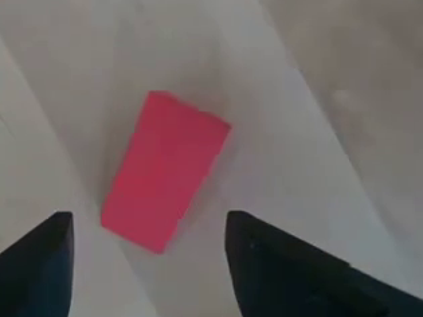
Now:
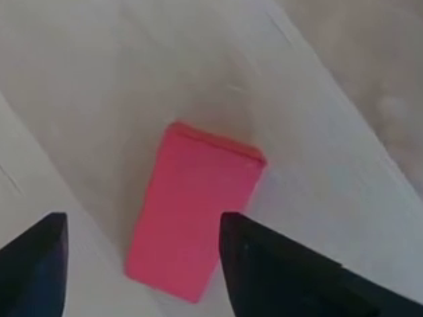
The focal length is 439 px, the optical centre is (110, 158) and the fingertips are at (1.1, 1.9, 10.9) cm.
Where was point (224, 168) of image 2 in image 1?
[196, 134]
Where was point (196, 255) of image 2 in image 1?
[164, 211]
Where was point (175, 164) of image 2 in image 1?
[154, 129]
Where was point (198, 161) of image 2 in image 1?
[174, 123]
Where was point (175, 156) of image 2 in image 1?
[155, 121]
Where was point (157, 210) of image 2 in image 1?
[135, 166]
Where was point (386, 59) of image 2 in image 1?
[344, 59]
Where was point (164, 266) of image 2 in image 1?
[136, 218]
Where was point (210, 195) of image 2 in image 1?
[182, 158]
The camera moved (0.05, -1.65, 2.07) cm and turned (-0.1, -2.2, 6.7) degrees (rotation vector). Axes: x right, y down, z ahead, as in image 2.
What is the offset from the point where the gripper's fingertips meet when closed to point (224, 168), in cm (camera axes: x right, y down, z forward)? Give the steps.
Match in image 1: (196, 134)
Lens distortion: small
Corrected for the turn = (196, 134) rotated by (0.1, 2.2, -6.7) degrees = (210, 122)
Disparity in y = 122 - 168 = -46 px
Pixels from centre = 122 - 158 = -36 px
Depth = (focal length × move down - pixels from centre × move ahead) / disparity = (439 × (-1.65) - (-36) × 2.07) / (-46) = (-724.35 - (-74.52)) / (-46) = -649.83 / (-46) = 14.1 cm
Right of the camera = (x - centre x) × depth / focal length = (224 - 110) × 14.1 / 439 = 3.7 cm
Down from the camera = (y - centre y) × depth / focal length = (168 - 158) × 14.1 / 439 = 0.3 cm
Offset = (right, down, depth) - fingertips = (3.7, 0.3, 14.1) - (1.1, 1.9, 10.9) = (2.6, -1.6, 3.2) cm
If I closed now, would that point be between the fingertips? no
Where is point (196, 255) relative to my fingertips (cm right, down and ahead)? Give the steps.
Match in image 1: (164, 211)
Lens distortion: small
Corrected for the turn = (164, 211) rotated by (0.1, 2.2, -6.7) degrees = (187, 203)
Disparity in y = 203 - 255 = -52 px
Pixels from centre = 203 - 158 = 45 px
Depth = (focal length × move down - pixels from centre × move ahead) / disparity = (439 × (-1.65) - 45 × 2.07) / (-52) = (-724.35 - 93.15) / (-52) = -817.5 / (-52) = 15.7 cm
Right of the camera = (x - centre x) × depth / focal length = (196 - 110) × 15.7 / 439 = 3.1 cm
Down from the camera = (y - centre y) × depth / focal length = (255 - 158) × 15.7 / 439 = 3.5 cm
Offset = (right, down, depth) - fingertips = (3.1, 3.5, 15.7) - (1.1, 1.9, 10.9) = (2.0, 1.6, 4.8) cm
If I closed now, would that point be between the fingertips? no
